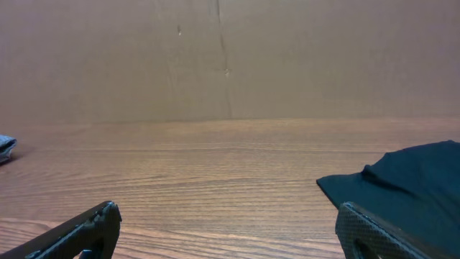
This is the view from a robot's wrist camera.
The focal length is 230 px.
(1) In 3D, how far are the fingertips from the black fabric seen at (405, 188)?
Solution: 0.363 m
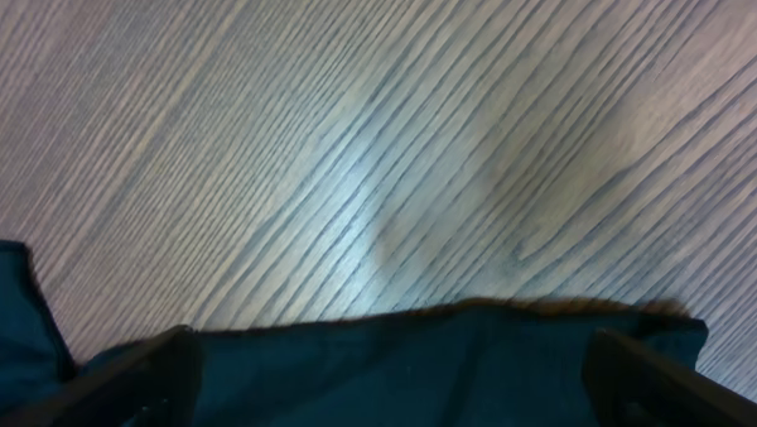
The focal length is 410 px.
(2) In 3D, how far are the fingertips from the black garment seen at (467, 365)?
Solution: 0.152 m
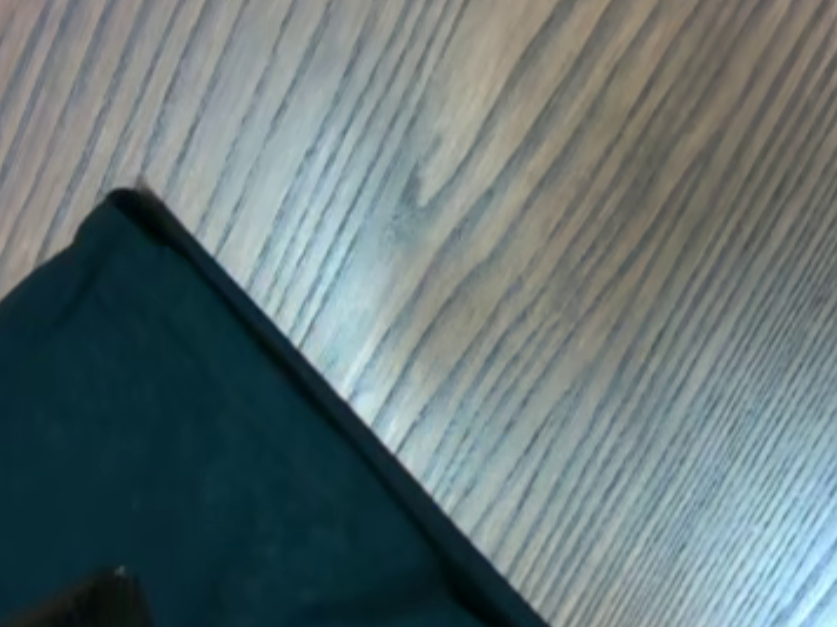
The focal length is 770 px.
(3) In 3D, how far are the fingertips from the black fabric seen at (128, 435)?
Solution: 0.179 m
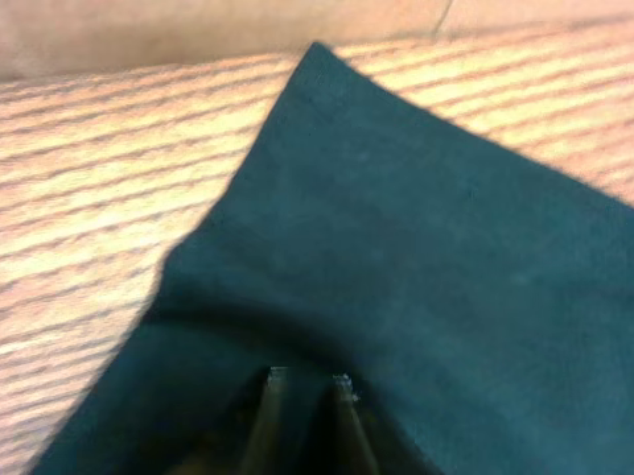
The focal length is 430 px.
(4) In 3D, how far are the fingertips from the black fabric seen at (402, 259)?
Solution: 0.041 m
